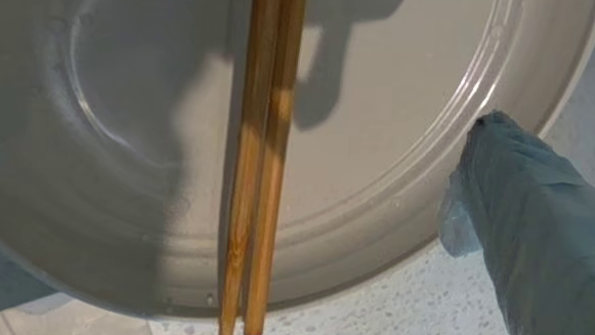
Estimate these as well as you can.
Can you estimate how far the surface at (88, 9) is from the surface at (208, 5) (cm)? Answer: 3.6 centimeters
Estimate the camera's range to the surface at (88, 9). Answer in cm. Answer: 18.5 centimeters
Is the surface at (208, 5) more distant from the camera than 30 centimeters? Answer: No
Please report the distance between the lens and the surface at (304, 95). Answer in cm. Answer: 22.6 centimeters
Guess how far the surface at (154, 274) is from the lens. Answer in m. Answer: 0.227 meters
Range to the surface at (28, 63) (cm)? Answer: 18.2 centimeters
